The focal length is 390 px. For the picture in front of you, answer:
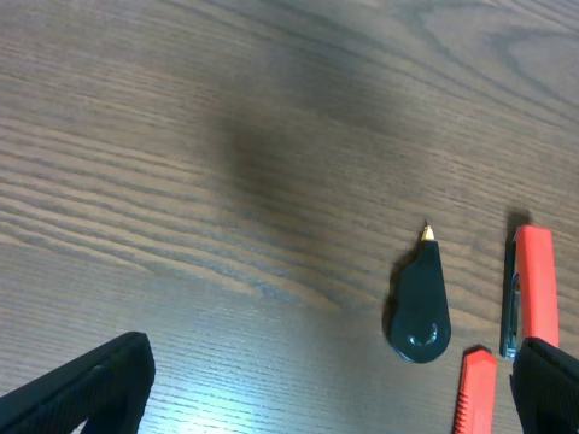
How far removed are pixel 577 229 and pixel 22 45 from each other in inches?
17.98

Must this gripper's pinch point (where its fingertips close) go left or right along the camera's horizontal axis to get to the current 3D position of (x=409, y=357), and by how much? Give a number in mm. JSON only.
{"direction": "right", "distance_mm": 75}

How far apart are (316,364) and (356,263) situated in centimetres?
7.8

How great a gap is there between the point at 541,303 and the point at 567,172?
131 mm

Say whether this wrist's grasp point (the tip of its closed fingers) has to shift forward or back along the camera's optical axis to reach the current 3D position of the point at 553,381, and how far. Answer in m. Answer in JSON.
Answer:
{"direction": "back", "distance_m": 0.021}

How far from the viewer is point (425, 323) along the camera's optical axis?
0.879 ft

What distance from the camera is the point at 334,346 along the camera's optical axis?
28.1 cm

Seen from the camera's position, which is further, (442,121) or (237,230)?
(442,121)

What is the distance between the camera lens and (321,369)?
0.28m

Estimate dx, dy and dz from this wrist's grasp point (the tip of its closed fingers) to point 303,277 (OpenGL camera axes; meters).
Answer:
(0.002, -0.011, -0.193)

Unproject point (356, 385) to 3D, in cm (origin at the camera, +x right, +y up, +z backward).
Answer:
(4.9, -12.1, -27.8)

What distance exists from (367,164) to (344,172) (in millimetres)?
20

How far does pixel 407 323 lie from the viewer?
268mm

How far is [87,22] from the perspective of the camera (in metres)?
0.31

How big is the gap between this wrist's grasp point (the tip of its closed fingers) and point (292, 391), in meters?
0.20

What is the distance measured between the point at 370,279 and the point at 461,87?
18.2 cm

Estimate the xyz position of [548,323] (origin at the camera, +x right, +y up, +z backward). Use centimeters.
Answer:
(18.0, -7.4, -25.3)

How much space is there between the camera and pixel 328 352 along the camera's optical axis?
280 millimetres

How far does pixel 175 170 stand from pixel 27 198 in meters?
0.10

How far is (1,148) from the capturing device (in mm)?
291

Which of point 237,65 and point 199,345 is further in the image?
point 237,65

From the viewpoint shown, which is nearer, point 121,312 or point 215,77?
point 121,312

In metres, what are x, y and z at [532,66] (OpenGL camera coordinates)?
(0.218, 0.135, -0.328)

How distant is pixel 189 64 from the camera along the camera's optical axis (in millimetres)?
309

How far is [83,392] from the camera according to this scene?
7.6 cm
